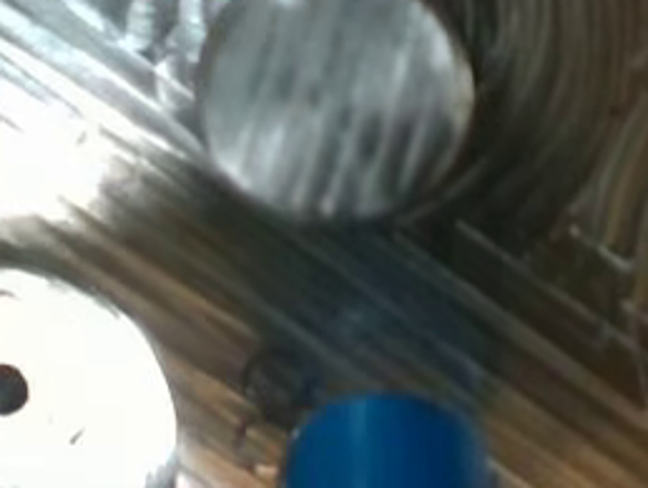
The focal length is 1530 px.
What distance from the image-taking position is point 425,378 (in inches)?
5.58

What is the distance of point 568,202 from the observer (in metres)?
0.136

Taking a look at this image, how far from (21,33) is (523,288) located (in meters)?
0.051

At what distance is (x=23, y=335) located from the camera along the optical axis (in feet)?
0.479

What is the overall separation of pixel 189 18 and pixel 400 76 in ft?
0.064

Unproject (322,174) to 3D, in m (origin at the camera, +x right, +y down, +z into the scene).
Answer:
(0.000, -0.006, 0.137)

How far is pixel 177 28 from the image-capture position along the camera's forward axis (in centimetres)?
13.5

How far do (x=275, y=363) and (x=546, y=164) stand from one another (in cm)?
3.1

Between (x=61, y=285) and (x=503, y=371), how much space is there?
42 mm

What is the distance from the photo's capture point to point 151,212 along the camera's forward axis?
0.140 metres

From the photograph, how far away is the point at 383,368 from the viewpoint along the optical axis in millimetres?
142

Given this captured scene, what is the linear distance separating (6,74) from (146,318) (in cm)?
2.6

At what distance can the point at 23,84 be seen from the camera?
13.7 cm

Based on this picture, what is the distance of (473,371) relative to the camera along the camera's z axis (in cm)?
14.1

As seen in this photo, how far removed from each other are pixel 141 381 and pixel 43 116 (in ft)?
0.088

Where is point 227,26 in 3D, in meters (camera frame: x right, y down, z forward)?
(-0.009, -0.019, 0.134)

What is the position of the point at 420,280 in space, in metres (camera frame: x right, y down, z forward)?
(0.009, 0.003, 0.139)

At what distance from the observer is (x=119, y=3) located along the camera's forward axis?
13.5 cm
